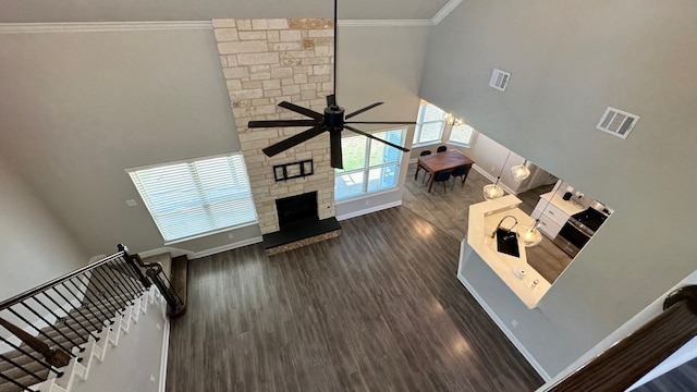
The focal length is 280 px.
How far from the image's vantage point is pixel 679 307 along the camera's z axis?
3.37ft

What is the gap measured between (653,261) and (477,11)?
4100 mm

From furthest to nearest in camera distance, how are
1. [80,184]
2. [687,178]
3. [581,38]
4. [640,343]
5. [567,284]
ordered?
[80,184], [567,284], [581,38], [687,178], [640,343]

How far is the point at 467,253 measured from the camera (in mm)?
5668

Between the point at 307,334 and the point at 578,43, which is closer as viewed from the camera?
the point at 578,43

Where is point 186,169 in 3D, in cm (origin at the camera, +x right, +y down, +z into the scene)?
(-300, -50, 514)

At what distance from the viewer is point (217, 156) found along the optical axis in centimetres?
520

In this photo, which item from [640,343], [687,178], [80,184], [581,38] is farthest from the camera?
[80,184]

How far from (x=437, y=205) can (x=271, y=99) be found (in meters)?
5.48

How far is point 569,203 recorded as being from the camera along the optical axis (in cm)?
686

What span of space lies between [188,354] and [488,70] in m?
6.74

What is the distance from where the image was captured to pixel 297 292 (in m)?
5.59

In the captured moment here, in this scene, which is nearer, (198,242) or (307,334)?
(307,334)

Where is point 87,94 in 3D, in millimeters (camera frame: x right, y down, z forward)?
(-3721, -1453, 3949)

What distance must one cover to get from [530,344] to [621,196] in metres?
2.95

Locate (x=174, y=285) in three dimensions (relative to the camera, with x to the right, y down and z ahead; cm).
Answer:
(-344, 178, 549)

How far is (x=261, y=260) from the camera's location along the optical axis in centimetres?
621

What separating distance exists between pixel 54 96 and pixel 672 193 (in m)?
7.39

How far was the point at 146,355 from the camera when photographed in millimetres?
3906

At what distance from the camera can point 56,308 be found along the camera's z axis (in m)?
4.21

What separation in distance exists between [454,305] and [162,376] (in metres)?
5.13

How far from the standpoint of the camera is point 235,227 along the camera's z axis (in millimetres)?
6227

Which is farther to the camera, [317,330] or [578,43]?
[317,330]
